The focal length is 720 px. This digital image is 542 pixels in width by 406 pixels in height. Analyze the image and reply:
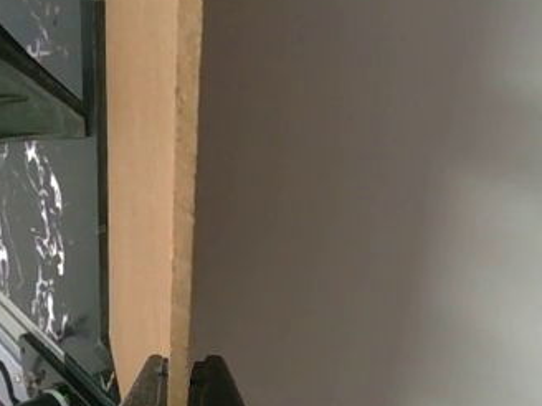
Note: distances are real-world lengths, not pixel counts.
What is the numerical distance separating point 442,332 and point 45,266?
1.177 feet

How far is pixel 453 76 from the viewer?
229 mm

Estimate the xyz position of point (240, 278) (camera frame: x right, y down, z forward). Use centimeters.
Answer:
(-1.5, 3.6, 33.7)

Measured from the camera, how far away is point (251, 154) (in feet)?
1.014

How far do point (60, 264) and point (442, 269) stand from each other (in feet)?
1.088

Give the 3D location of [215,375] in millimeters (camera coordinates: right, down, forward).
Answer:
(-10, 31, 124)

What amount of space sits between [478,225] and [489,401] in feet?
0.201

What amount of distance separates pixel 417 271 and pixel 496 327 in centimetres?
3.4

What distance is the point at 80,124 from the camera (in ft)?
1.266

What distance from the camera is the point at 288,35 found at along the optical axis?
278 mm

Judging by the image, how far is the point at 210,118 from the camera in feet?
1.070

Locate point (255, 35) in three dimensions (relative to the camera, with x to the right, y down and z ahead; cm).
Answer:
(-0.7, -6.5, 29.2)

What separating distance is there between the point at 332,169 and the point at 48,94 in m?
0.180

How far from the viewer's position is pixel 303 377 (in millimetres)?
317

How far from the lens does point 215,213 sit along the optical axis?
34.1cm

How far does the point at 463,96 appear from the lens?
228 millimetres

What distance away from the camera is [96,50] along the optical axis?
0.393 meters
